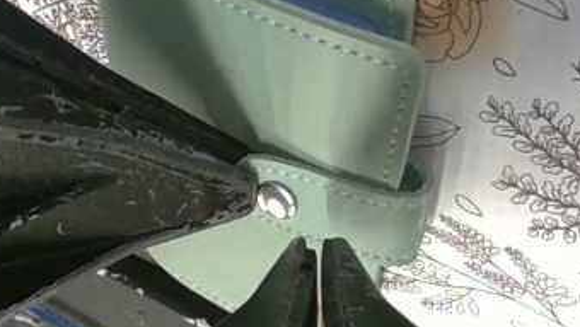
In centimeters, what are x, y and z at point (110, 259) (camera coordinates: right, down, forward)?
(-3.7, 2.0, 15.4)

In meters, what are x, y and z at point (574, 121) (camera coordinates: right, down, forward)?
(0.052, -0.008, 0.132)

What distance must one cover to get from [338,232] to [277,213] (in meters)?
0.014

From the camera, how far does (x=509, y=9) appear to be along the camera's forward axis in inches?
4.95

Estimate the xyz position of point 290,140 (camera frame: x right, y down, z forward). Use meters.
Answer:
(0.000, -0.005, 0.154)

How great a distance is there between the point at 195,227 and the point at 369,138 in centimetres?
4.3

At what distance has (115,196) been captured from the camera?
0.144m

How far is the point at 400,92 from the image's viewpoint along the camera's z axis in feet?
0.441

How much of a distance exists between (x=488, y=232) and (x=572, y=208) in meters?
0.022

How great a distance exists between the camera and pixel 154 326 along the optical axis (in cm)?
28.9

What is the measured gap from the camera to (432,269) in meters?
0.178

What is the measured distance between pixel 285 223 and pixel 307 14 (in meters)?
0.051

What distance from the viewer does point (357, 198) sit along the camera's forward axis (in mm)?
153

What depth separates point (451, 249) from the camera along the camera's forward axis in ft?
0.557

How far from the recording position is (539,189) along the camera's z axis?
0.477 feet

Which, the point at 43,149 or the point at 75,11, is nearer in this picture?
the point at 43,149

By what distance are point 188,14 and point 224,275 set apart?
71 millimetres

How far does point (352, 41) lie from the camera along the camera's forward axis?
132 mm

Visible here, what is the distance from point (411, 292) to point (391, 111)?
0.067 metres
